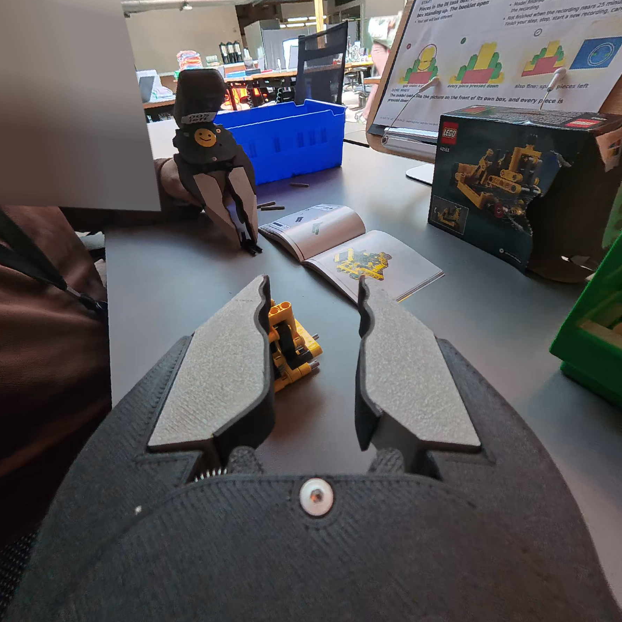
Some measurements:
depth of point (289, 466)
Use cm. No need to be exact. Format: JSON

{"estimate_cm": 17}

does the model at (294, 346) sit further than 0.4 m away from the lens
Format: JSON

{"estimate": false}

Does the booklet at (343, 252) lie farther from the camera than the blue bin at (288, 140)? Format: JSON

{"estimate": false}

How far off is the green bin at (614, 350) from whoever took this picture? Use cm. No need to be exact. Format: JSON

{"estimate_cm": 14}

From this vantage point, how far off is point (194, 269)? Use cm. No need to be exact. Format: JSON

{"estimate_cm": 34}

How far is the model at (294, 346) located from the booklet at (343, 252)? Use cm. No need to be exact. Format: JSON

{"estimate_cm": 16}

